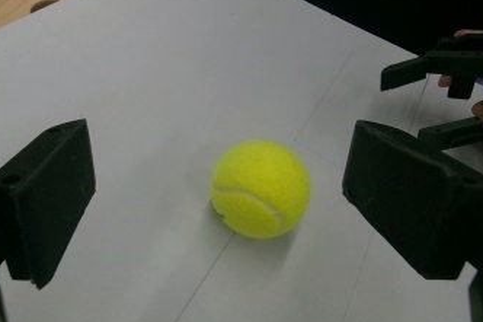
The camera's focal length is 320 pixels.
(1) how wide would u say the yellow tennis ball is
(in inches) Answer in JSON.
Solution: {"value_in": 2.5}
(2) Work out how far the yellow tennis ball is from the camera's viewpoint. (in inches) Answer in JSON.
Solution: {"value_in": 7.5}
